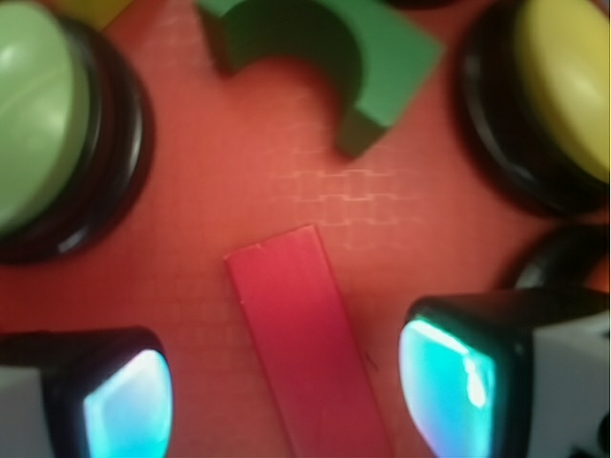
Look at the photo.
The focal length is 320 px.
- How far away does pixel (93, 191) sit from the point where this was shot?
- About 0.084 m
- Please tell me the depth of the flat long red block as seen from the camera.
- About 0.088 m
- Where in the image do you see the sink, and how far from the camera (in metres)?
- No sink in this image
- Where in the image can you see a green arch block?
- (324, 57)
